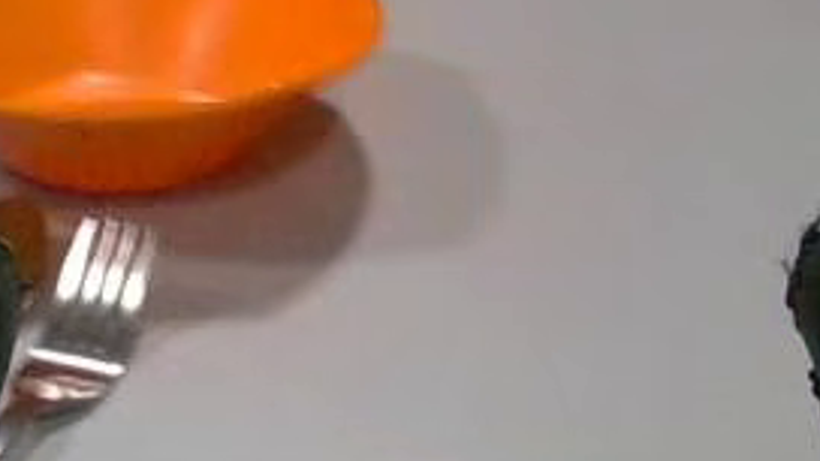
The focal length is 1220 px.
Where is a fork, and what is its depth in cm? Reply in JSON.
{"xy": [85, 348], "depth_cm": 32.9}
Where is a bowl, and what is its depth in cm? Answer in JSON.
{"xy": [119, 55], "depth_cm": 48.4}
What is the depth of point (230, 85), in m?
0.472
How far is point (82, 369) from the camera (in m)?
0.325
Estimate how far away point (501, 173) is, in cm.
44.3
